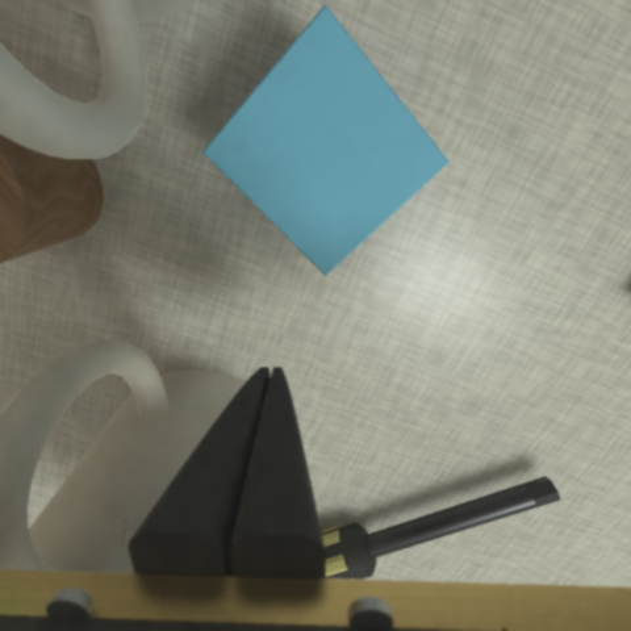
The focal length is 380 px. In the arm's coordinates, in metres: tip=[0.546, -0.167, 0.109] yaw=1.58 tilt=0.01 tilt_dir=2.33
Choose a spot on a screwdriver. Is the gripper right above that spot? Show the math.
Screwdriver: pixel (363, 548)
Spot straight below the gripper: (281, 319)
Error right in the picture ~ 0.034 m
Error up in the picture ~ -0.100 m
Picture right, in the arm's axes = (cos(yaw), sin(yaw)) = (cos(1.58), sin(1.58)) = (-0.009, 1.000)
Picture up, in the arm's axes = (-sin(yaw), cos(yaw)) = (-1.000, -0.009)
Move = error right * picture right + error up * picture up = 0.034 * (-0.009, 1.000) + (-0.100) * (-1.000, -0.009) = (0.100, 0.035) m
Target = tip + move = (0.546, -0.167) + (0.100, 0.035) = (0.646, -0.132) m
Length of the move = sqrt(0.100**2 + 0.035**2) = 0.106 m
Lined up (within 0.02 m)? 0.106 >= 0.02, so no
